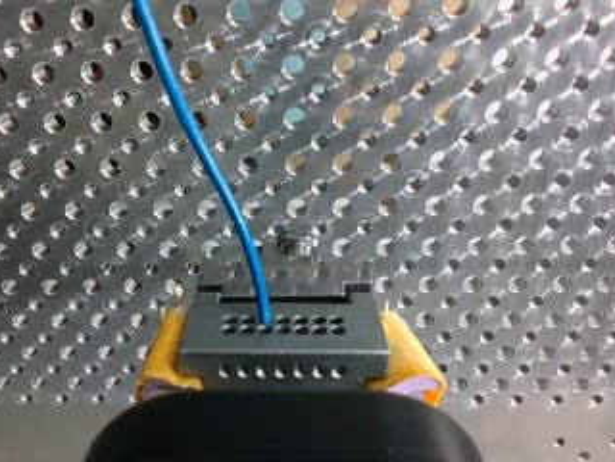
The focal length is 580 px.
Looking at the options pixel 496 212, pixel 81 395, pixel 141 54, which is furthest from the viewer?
pixel 81 395

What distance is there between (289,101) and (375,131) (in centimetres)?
3.8

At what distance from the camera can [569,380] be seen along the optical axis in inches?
11.72

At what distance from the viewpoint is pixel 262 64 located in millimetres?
229

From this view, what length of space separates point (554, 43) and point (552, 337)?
0.138 metres

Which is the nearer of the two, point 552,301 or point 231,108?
point 231,108

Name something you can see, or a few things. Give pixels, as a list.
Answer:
- thin blue cable (196,135)
- boxy black connector (285,337)

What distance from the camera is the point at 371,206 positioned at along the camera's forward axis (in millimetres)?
256

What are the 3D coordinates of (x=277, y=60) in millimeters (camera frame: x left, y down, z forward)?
(12, -66, 228)

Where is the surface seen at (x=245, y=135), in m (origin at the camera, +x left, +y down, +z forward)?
(0.026, -0.040, 0.241)

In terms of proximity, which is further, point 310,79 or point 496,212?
point 496,212

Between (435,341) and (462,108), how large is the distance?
0.115 meters

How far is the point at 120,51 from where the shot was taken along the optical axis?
0.226 metres

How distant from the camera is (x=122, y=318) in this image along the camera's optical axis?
0.283 m

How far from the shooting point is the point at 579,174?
0.249 meters

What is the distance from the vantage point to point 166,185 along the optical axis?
0.251 metres

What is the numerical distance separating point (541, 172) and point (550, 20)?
0.196ft

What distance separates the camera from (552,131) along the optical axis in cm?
24.1
